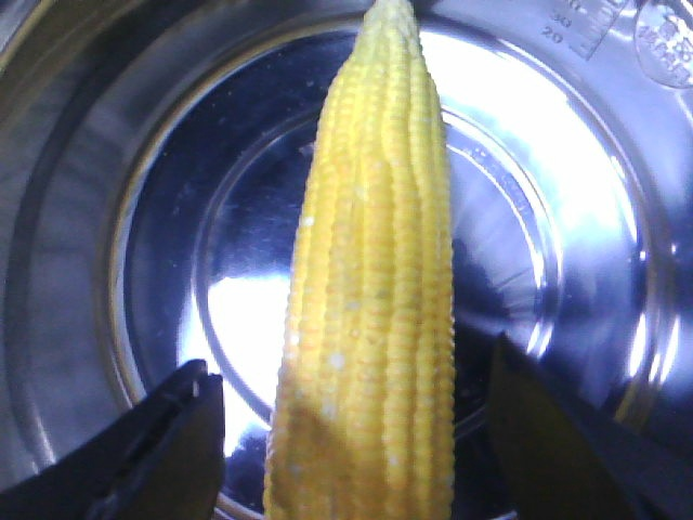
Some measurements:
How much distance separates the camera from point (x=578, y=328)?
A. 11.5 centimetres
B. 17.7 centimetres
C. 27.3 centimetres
B. 17.7 centimetres
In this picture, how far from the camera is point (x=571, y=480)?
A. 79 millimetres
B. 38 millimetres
A. 79 millimetres
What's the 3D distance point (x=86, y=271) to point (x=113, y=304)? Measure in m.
0.015 metres
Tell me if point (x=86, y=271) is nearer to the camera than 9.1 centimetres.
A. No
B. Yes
A. No
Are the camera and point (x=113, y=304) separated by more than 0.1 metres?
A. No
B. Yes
B. Yes
